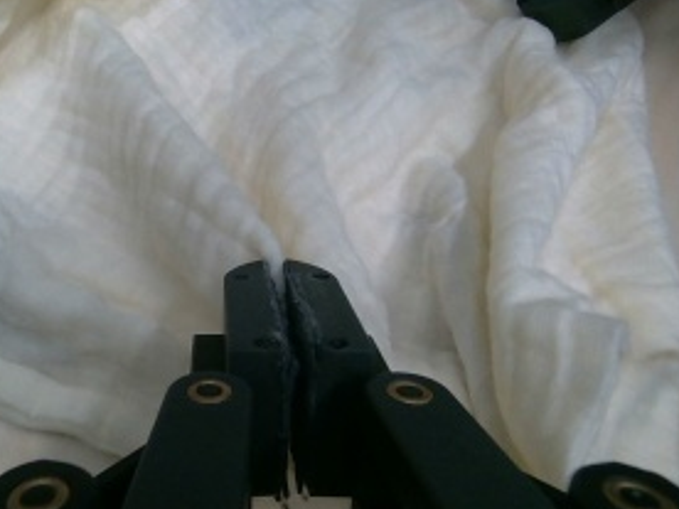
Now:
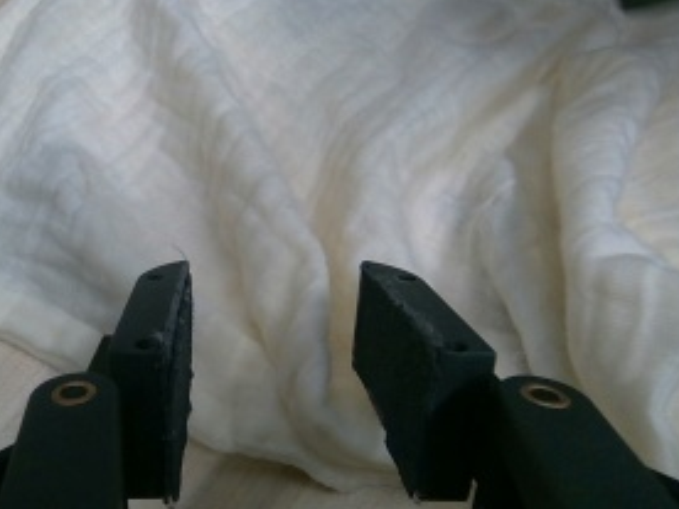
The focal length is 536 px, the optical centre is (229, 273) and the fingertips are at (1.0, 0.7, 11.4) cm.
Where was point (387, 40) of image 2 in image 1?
[329, 38]
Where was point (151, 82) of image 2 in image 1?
[66, 93]
